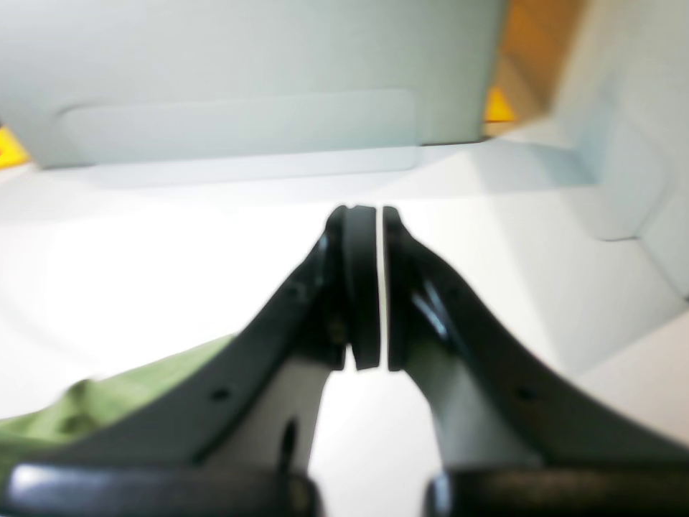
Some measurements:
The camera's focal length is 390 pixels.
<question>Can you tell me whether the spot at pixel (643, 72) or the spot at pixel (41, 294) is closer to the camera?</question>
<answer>The spot at pixel (643, 72)</answer>
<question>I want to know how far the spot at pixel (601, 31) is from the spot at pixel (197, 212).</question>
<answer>60.7 cm</answer>
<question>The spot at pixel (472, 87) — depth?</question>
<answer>54.5 cm</answer>
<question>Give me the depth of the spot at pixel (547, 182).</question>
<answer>55.8 cm</answer>
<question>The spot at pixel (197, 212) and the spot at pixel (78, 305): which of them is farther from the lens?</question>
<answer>The spot at pixel (197, 212)</answer>
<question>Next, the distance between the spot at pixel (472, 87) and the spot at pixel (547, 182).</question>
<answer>17.7 cm</answer>
